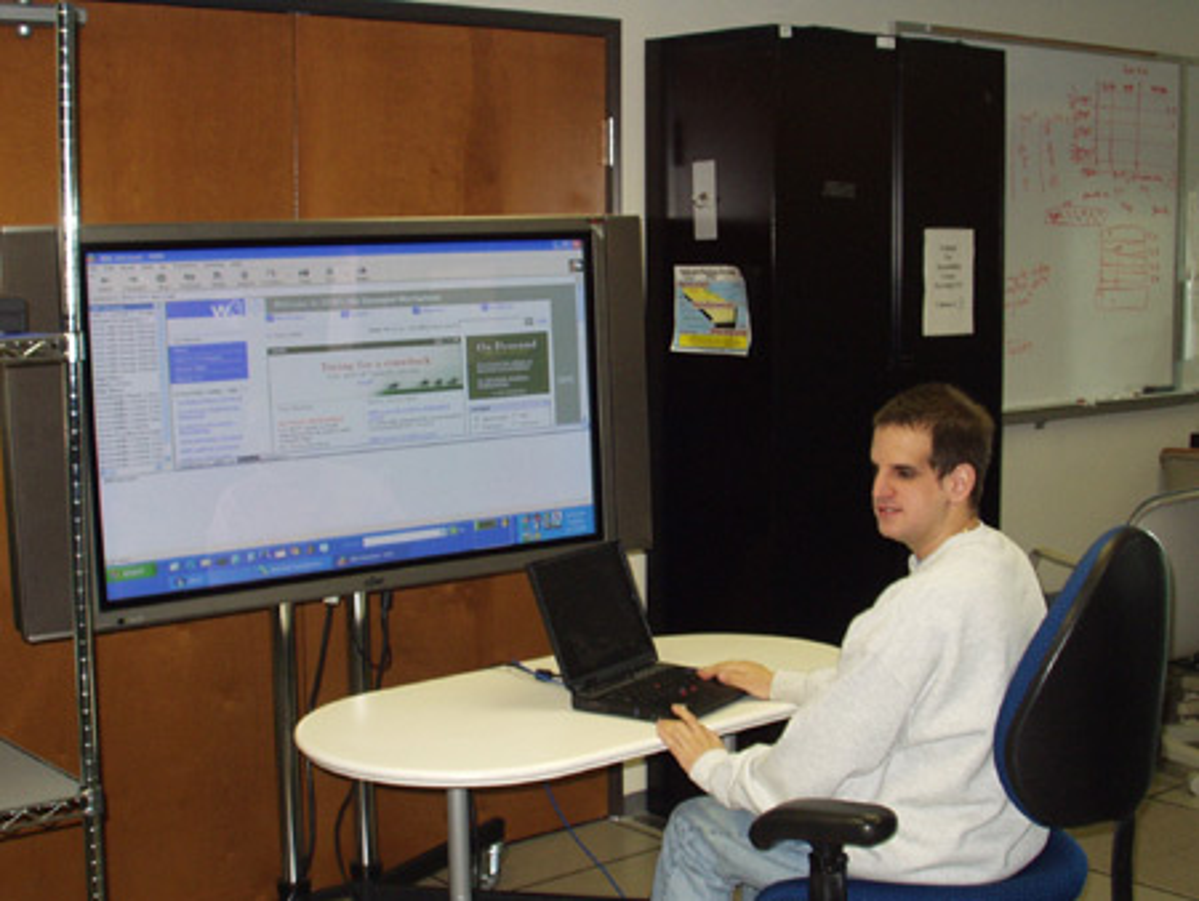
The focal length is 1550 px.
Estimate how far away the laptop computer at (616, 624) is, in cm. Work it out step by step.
Edge pixels: (561, 553), (699, 717)
Physical size ≈ 34.1 cm
Size in pixels = √((699 - 561)² + (717 - 553)²) = 214 px
Distance = focal length × physical size / size in pixels = 1550 × 34.1 / 214 = 247.0 cm
